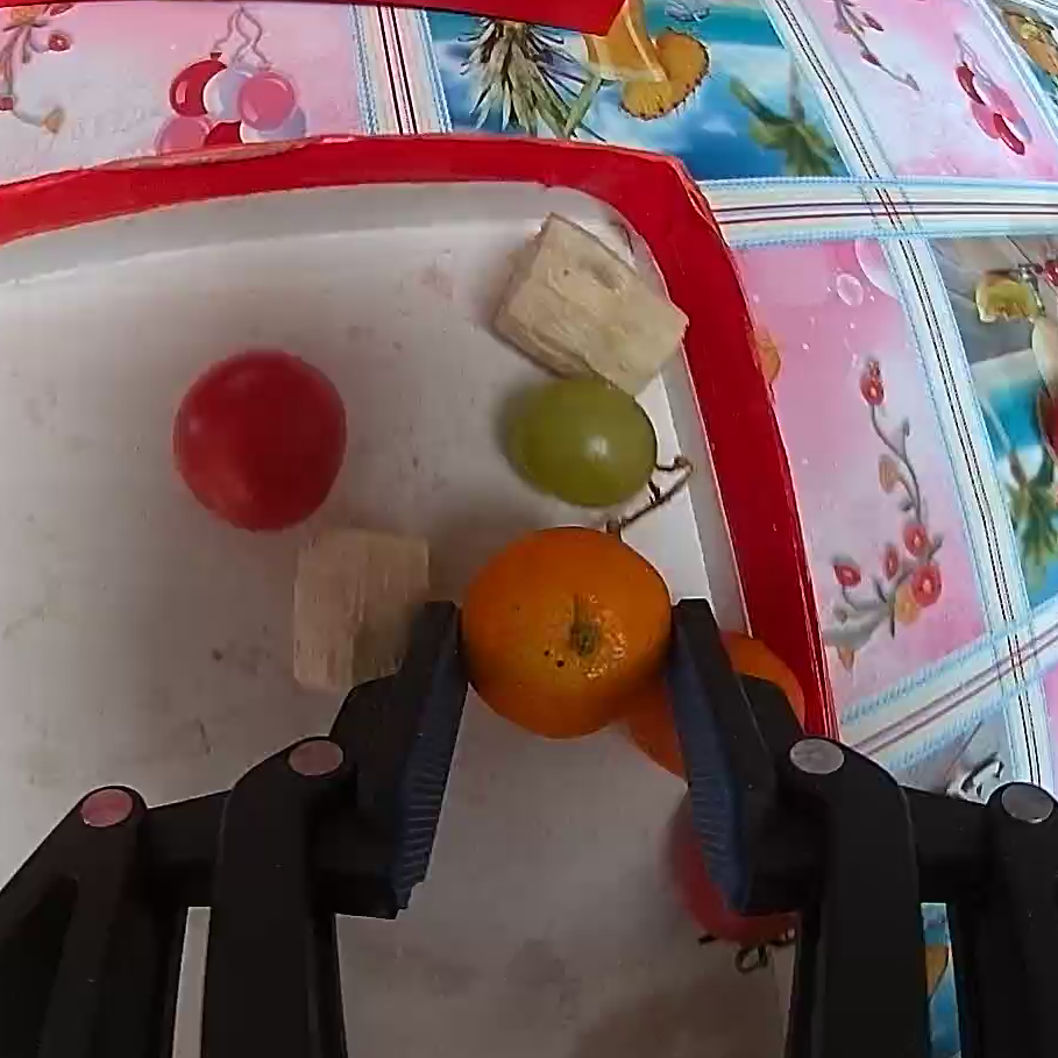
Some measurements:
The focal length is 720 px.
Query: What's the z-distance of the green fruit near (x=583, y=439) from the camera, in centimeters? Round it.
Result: 14 centimeters
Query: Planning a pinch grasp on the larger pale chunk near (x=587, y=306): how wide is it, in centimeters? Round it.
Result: 4 centimeters
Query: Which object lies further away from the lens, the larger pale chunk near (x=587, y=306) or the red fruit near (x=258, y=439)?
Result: the larger pale chunk
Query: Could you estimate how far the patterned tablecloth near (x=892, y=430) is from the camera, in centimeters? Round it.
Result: 19 centimeters
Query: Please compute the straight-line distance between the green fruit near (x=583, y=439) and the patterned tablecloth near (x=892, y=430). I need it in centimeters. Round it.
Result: 10 centimeters
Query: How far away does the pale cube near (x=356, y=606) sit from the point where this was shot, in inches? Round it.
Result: 5 inches
